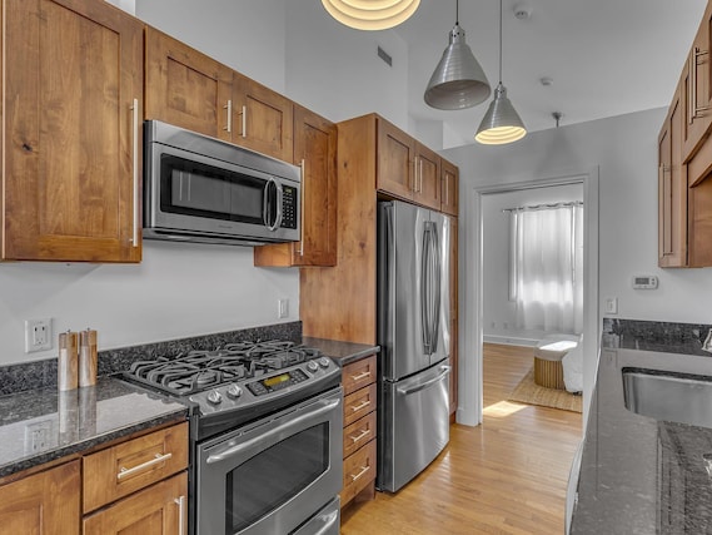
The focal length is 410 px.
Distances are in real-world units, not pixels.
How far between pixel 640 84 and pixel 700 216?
118 inches

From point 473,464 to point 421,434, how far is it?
49 cm

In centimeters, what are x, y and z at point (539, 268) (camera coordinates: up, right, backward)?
(-2, 301, -648)

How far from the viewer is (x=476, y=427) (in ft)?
11.2

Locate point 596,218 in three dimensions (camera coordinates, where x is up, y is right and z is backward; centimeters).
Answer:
(36, 178, -291)

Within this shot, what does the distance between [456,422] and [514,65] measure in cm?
334

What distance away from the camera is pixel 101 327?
68.5 inches

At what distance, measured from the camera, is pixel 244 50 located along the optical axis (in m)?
2.34

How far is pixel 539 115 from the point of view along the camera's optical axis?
192 inches

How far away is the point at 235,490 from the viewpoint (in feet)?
4.84

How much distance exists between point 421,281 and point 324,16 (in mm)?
2020

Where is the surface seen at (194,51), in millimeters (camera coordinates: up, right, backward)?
(923, -689, -1770)

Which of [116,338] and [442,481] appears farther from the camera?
[442,481]

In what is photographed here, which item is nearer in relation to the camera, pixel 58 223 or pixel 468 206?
pixel 58 223

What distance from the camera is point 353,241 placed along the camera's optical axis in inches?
97.9

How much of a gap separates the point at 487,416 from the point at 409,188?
2.28 meters

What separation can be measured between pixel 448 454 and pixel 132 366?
2.26 meters

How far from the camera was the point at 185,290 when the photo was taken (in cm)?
206

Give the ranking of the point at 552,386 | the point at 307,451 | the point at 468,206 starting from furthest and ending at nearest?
the point at 552,386 → the point at 468,206 → the point at 307,451

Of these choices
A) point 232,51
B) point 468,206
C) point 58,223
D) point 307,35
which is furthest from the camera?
point 468,206

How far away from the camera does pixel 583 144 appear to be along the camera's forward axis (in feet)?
9.78

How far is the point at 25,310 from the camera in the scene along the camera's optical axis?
153 cm

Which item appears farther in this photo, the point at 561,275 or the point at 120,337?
the point at 561,275
